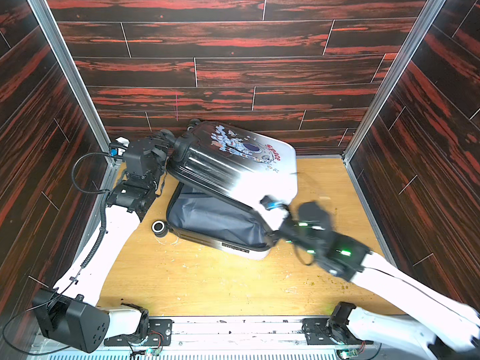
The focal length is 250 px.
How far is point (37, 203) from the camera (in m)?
0.756
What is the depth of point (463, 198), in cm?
66.5
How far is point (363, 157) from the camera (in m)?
1.120
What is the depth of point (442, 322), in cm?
41.3
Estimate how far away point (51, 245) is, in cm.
82.6
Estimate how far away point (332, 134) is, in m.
1.167
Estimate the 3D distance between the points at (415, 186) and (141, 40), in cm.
104.5
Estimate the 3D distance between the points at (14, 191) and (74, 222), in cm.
31.7
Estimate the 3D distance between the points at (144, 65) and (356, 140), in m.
0.983
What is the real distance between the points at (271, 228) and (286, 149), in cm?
45.8
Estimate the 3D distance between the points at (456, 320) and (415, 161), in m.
0.580
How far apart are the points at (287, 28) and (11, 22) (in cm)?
79.9
